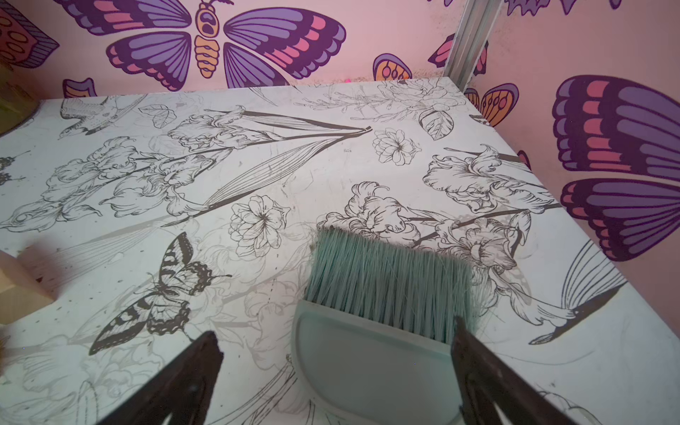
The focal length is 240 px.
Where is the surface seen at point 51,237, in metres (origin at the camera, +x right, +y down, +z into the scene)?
(-0.247, 0.024, 0.208)

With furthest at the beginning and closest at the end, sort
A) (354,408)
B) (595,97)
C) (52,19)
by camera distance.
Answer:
(52,19), (595,97), (354,408)

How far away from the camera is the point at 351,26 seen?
1.190ft

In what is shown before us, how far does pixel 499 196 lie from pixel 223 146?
308 millimetres

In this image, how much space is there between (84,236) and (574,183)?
0.498 metres

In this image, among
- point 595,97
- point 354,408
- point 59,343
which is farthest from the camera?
point 595,97

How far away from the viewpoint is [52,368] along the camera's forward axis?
0.152 meters

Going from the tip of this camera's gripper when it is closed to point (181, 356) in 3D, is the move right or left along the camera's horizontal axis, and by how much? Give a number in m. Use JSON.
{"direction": "left", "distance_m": 0.051}

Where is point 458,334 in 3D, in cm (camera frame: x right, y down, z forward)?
(4.8, 4.5, 9.2)

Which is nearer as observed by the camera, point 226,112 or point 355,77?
point 226,112

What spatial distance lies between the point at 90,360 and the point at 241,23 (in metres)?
0.386

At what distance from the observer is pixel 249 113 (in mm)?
328

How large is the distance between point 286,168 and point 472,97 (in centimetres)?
35.4

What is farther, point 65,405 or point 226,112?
point 226,112

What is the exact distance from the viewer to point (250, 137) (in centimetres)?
29.6

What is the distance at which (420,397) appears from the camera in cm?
14.2

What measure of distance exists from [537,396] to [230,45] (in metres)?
0.451

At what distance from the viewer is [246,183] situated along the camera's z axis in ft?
0.821

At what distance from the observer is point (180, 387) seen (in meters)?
0.074

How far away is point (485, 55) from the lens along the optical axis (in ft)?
1.238

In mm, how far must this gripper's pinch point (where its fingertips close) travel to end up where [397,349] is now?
80

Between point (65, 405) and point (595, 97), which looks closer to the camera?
point (65, 405)

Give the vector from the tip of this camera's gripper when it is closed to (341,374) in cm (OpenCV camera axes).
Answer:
(0.4, 4.5, 5.3)

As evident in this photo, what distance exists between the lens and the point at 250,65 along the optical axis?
14.84 inches

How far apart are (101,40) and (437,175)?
1.564 ft

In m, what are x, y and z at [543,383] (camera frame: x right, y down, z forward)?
(0.133, 0.104, 0.152)

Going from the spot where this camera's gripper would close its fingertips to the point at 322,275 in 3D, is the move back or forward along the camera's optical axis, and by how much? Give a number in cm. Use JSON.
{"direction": "forward", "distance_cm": 8.7}
